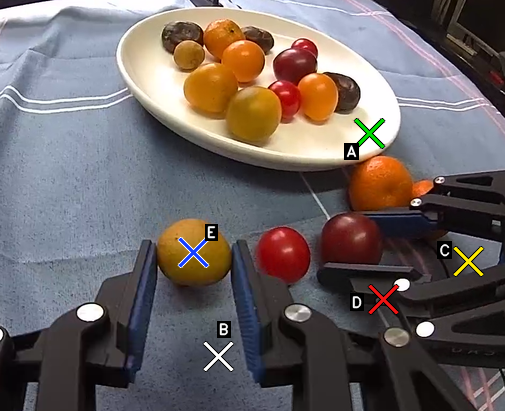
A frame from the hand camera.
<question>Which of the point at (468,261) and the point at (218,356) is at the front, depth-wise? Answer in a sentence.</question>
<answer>In the comparison between the point at (468,261) and the point at (218,356), the closer to the camera is the point at (218,356).</answer>
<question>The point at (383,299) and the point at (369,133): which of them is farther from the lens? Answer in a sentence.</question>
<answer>Of the point at (383,299) and the point at (369,133), the more remote from the camera is the point at (369,133).</answer>
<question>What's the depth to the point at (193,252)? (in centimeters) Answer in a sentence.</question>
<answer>Measured from the camera, the point at (193,252) is 11 cm away.</answer>
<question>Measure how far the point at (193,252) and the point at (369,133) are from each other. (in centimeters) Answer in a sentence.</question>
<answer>Taking depth into account, the point at (193,252) and the point at (369,133) are 21 cm apart.</answer>
